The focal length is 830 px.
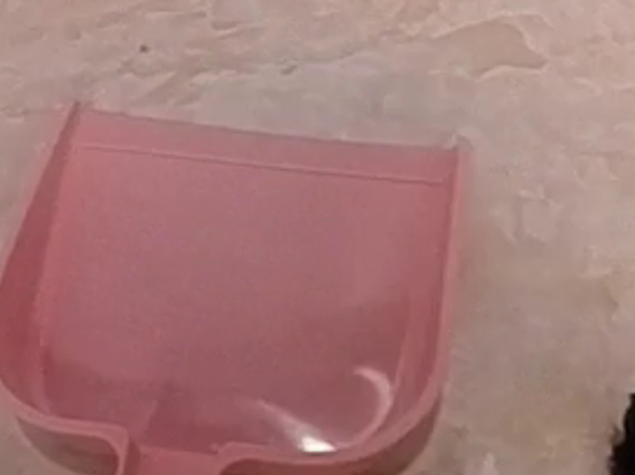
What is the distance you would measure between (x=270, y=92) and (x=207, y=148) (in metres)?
0.033

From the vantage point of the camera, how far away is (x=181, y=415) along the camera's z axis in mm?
247

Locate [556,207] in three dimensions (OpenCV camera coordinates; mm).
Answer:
(82, -11, 279)

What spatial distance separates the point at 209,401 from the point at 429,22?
6.77 inches

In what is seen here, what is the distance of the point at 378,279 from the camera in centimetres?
26.7

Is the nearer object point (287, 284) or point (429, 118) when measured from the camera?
point (287, 284)

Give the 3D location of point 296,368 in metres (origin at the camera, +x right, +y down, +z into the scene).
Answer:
(-0.007, 0.040, 0.253)

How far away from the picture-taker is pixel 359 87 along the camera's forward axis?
0.306 metres

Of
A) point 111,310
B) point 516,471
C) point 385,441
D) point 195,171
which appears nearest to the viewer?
point 385,441

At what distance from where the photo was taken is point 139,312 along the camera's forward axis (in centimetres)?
26.4

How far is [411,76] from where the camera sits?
30.8cm

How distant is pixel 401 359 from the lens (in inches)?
9.96

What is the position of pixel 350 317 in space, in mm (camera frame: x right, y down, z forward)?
(10, 25, 261)

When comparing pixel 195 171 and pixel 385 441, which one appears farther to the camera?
pixel 195 171

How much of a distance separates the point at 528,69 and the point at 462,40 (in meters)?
0.028

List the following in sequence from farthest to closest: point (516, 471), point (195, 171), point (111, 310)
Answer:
point (195, 171)
point (111, 310)
point (516, 471)

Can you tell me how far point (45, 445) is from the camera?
0.787ft

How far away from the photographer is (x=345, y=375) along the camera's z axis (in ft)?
0.826

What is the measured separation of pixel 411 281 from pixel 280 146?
69 mm

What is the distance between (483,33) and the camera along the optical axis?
0.318m

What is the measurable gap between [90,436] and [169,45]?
6.53 inches

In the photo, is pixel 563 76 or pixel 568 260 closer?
pixel 568 260

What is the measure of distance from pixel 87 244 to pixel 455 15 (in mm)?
167
